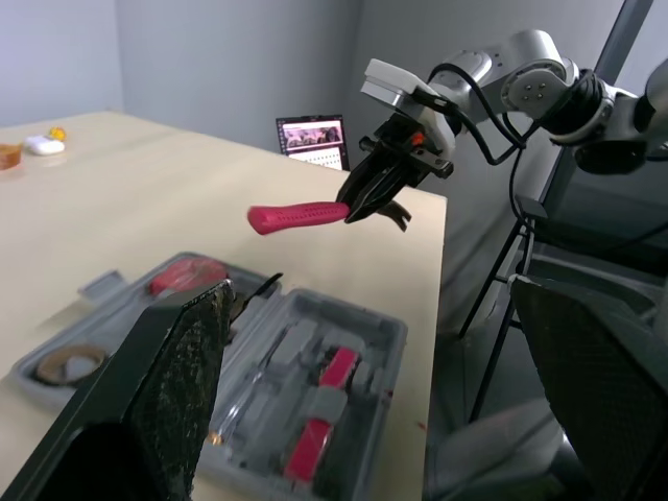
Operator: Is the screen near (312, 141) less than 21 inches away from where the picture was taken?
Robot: No
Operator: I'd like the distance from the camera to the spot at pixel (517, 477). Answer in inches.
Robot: 16 inches
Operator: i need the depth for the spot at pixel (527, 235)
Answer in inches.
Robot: 45 inches
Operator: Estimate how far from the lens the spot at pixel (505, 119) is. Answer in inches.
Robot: 16 inches
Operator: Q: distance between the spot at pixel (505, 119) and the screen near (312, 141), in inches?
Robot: 32 inches
